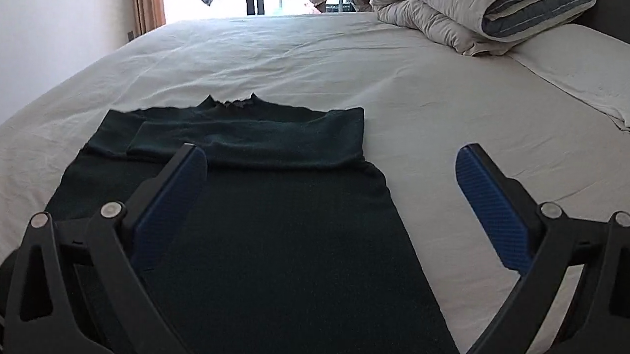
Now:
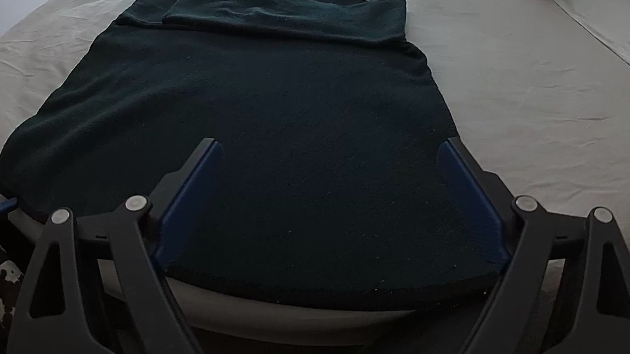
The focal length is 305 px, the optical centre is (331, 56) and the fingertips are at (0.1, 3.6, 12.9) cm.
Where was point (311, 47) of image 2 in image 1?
[270, 182]
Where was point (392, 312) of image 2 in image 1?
out of view
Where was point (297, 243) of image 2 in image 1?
out of view
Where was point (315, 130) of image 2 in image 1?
[278, 276]
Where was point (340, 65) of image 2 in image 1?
[299, 200]
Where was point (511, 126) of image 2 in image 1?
[476, 234]
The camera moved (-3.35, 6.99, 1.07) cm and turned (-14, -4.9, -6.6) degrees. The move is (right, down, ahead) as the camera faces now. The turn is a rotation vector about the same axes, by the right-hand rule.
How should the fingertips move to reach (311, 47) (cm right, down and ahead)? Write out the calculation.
Same point in image 1: (270, 182)
Lens distortion: too large to triangulate
Estimated depth ≈ 38.5 cm
Right of the camera = (x − centre x) × depth / focal length = (311 − 331) × 38.5 / 305 = -2.5 cm
Down from the camera = (y − centre y) × depth / focal length = (47 − 56) × 38.5 / 305 = -1.1 cm
Offset = (right, down, depth) − fingertips = (-2.5, -1.1, 38.5) − (0.1, 3.6, 12.9) = (-2.6, -4.7, 25.6) cm
If I closed now, would that point be between the fingertips? no
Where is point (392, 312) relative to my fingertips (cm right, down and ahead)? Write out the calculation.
Same point in image 1: out of view, so can't triangulate
Estimated depth ≈ 13.6 cm
Right of the camera ≈ 3.8 cm
Down from the camera ≈ 15.9 cm
Offset = (right, down, depth) − fingertips = (3.8, 15.9, 13.6) − (0.1, 3.6, 12.9) = (3.7, 12.3, 0.7) cm
If I closed now, would that point be between the fingertips? no
